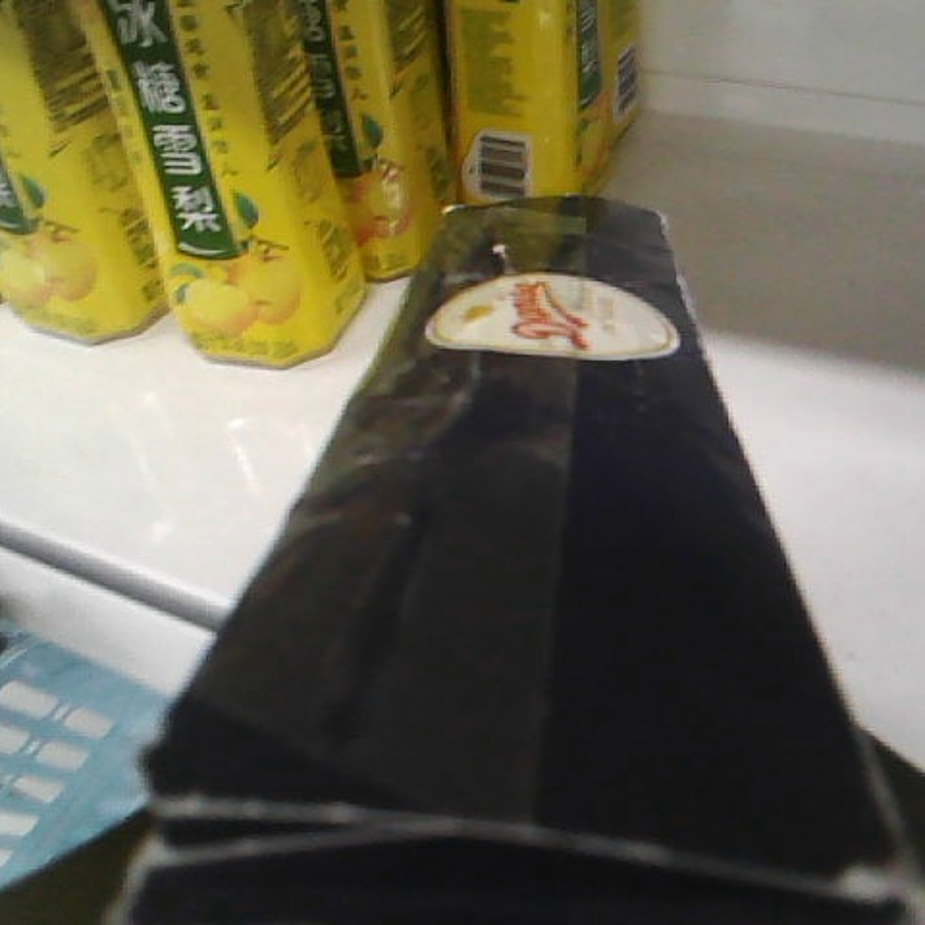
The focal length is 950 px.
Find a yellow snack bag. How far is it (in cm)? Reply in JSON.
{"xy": [209, 78], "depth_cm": 27.8}
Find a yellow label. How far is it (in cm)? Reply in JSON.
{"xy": [525, 56], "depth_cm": 36.5}
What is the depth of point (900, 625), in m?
0.253
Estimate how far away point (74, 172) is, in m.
0.324
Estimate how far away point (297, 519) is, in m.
0.081
